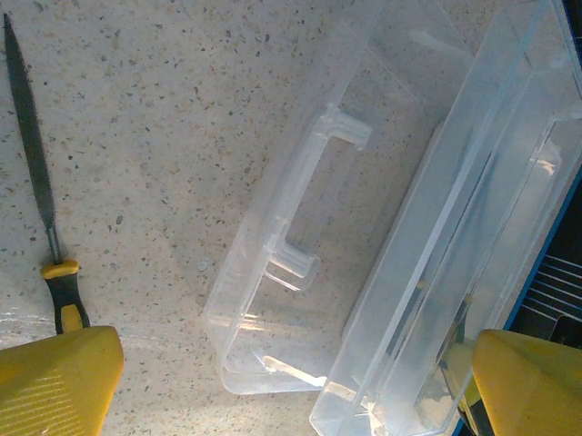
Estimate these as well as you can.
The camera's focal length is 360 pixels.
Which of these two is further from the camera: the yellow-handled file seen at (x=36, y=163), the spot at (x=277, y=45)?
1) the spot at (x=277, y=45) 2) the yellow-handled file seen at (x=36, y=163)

1

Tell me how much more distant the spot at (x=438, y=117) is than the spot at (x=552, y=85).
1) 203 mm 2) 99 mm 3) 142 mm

3

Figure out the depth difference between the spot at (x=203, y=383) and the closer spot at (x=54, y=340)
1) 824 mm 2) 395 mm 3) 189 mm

3

